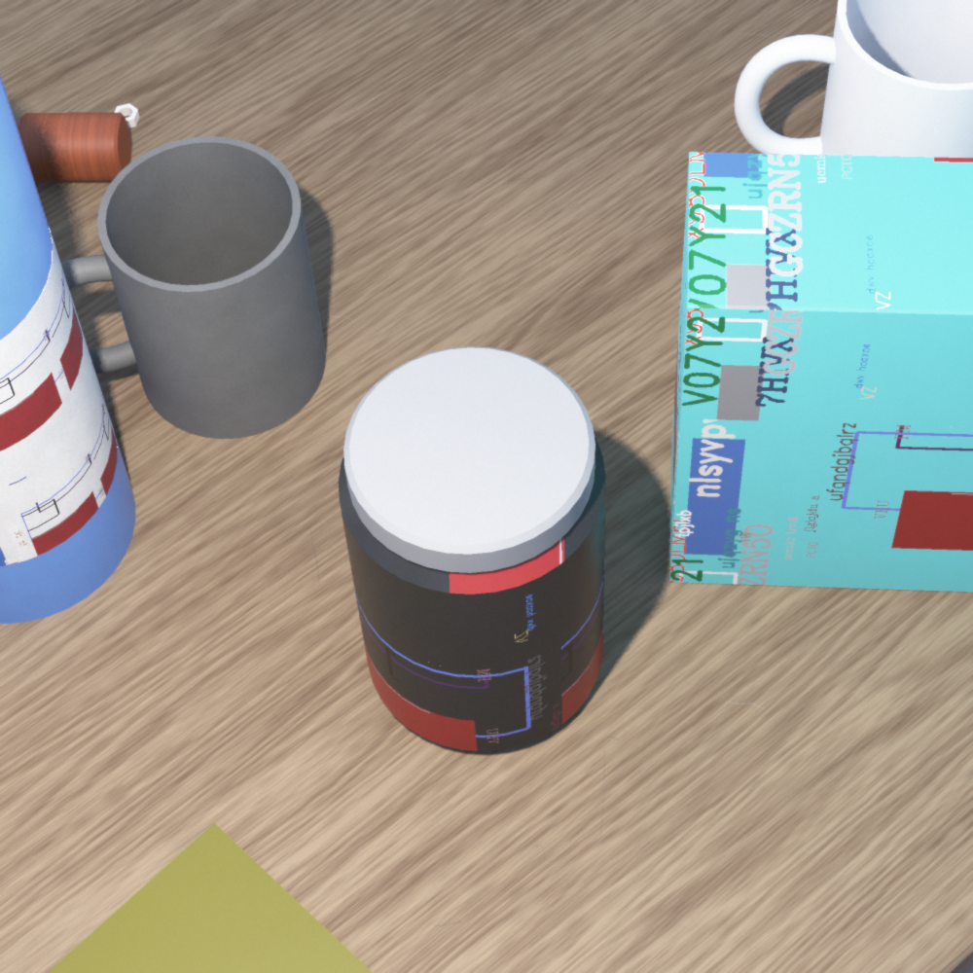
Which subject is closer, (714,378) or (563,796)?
(714,378)

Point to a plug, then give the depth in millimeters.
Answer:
[75,146], 894 millimeters

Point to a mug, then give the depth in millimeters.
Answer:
(220, 331), 782 millimeters

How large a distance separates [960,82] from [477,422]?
0.329 m

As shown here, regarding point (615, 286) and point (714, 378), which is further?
point (615, 286)

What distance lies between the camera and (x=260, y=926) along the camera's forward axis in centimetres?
72.3

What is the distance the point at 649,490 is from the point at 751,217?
168mm

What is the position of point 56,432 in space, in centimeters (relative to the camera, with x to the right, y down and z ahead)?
(-14.6, -1.8, 72.6)

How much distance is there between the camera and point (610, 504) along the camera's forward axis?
2.674 ft

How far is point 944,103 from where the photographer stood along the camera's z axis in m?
0.799

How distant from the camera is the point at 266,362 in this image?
31.77 inches

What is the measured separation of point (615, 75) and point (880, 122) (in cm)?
15.8

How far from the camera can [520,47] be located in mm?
951

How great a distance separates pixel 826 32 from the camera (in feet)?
3.112

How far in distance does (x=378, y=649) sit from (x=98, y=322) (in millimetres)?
227

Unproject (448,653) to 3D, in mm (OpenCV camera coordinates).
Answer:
(-13, 54, 696)

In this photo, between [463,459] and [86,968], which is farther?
[86,968]

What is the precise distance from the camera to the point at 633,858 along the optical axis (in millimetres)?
735

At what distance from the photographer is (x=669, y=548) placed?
80.3 cm
